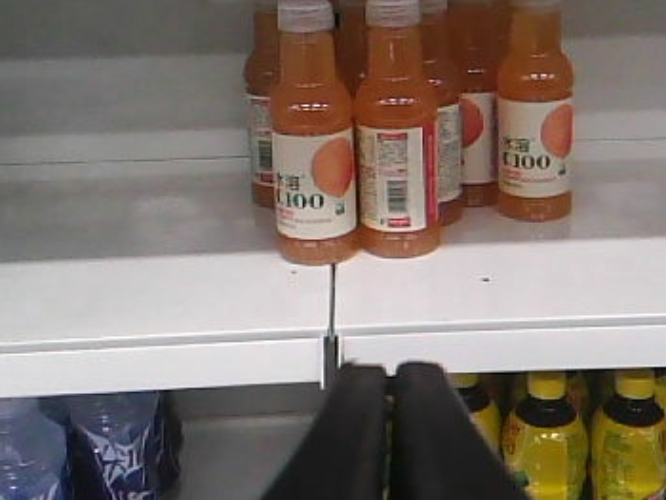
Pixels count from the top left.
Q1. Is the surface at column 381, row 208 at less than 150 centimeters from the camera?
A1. Yes.

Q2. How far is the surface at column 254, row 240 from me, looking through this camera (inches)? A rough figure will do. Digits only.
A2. 31

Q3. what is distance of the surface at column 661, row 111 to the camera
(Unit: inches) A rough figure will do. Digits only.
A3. 36

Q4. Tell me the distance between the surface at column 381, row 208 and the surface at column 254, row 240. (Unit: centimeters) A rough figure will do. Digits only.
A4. 12

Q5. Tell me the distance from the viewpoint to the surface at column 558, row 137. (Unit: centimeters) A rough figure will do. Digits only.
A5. 76

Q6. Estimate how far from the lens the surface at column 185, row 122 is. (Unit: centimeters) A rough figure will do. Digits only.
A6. 93

